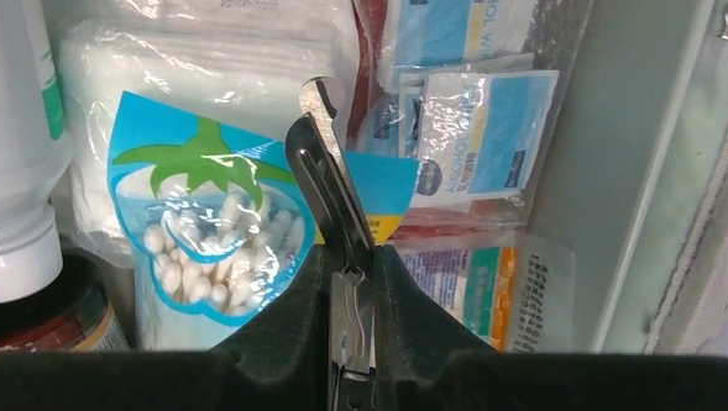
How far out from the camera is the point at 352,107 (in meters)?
0.172

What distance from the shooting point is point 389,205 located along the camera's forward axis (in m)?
0.162

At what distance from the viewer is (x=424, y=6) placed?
0.516ft

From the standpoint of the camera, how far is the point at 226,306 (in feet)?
0.528

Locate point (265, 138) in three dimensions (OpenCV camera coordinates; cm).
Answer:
(-2.7, -1.8, 14.5)

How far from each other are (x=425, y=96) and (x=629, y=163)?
0.067m

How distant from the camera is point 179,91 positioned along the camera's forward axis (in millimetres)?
144

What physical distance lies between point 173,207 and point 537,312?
5.67 inches

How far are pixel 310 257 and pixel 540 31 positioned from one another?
107mm

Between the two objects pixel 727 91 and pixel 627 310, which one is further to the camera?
pixel 627 310

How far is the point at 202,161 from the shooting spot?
0.146 m

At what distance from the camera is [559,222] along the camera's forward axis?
199 mm

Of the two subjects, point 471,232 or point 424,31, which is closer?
point 424,31

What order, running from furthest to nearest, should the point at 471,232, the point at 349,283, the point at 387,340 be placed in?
the point at 471,232
the point at 349,283
the point at 387,340

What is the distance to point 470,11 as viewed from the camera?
0.529 ft

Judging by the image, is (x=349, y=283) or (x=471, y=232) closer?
(x=349, y=283)

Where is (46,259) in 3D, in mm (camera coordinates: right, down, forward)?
(-92, 16, 153)

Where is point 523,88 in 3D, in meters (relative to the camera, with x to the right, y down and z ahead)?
(0.053, -0.039, 0.178)

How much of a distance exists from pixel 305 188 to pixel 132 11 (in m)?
0.069

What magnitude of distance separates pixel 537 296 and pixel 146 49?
16.5cm

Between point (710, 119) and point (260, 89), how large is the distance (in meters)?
0.128

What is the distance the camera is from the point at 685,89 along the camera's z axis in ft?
0.486

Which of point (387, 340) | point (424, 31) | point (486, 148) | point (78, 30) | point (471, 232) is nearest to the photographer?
point (387, 340)
